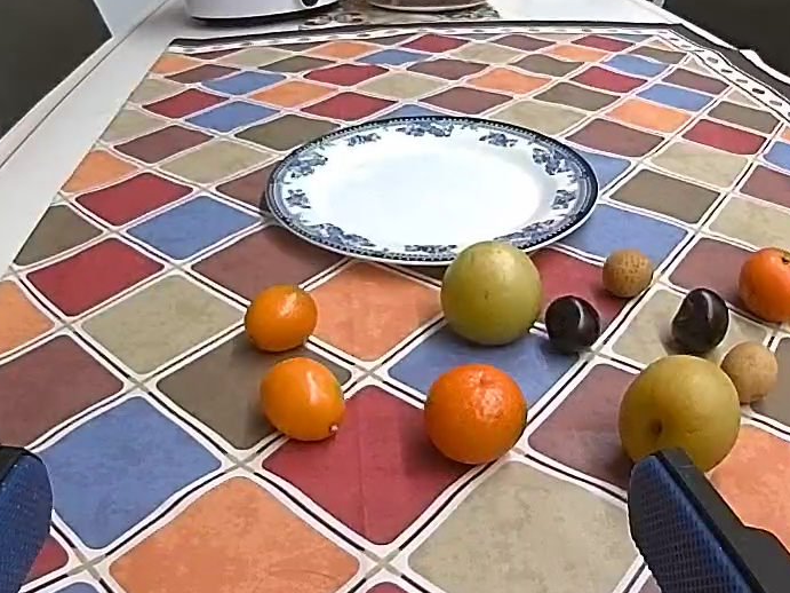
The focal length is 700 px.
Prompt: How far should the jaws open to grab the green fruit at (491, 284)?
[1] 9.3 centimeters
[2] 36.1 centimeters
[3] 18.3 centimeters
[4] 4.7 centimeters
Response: 4

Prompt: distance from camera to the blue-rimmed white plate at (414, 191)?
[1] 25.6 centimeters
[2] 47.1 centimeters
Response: 2

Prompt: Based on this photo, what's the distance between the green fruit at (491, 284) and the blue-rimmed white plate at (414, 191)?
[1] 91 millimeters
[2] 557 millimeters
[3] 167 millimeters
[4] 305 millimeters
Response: 3

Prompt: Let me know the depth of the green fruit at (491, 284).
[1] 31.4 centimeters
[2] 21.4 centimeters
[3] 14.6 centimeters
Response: 1

